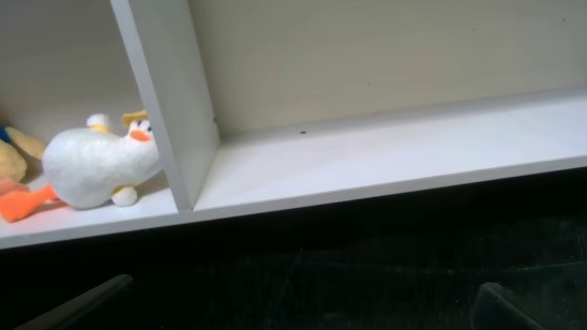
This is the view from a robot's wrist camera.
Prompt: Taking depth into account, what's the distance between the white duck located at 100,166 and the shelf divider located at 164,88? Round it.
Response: 0.10 m or so.

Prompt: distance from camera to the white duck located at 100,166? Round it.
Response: Roughly 0.32 m from the viewpoint.

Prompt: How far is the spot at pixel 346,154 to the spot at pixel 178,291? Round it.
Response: They're about 0.22 m apart.

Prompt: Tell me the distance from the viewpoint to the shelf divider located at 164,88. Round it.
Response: Somewhere near 0.30 m.

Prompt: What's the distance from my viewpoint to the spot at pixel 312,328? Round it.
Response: Around 0.29 m.

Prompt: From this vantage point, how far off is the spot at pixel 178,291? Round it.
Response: About 0.36 m from the camera.

